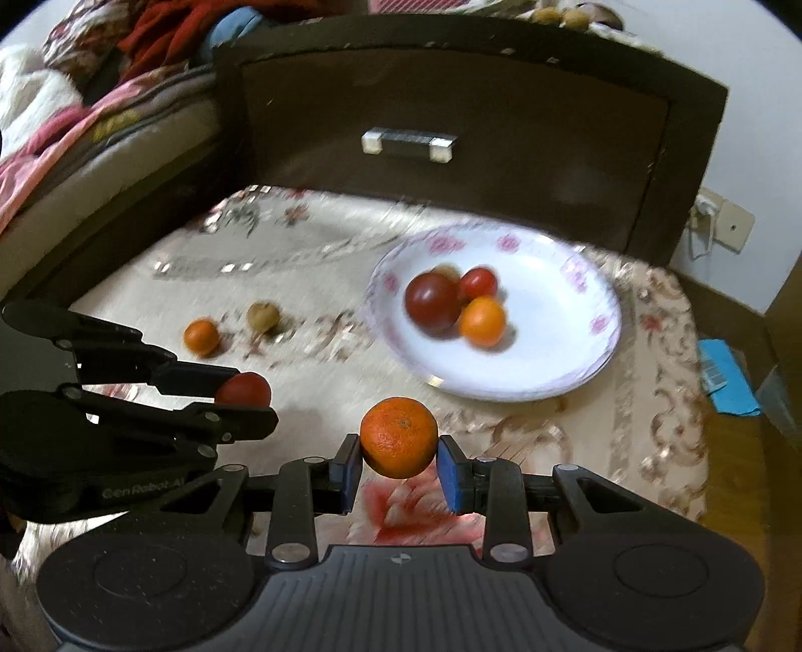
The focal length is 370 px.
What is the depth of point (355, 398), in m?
0.240
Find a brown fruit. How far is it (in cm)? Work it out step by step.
Location: (262, 316)
Edges: (251, 328), (274, 304)
Size in pixels = sqrt((274 - 251)^2 + (328 - 304)^2) = 33 px
True size: about 2.5 cm
Distance = focal length * true size / size in pixels = 370 * 2.5 / 33 = 28.0 cm
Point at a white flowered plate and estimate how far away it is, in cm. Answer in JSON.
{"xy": [552, 326], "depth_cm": 25.8}
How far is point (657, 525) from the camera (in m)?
0.055
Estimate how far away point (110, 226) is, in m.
0.312
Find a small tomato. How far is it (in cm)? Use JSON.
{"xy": [479, 284], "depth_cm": 26.3}
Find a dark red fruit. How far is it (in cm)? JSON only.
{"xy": [432, 303], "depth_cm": 24.0}
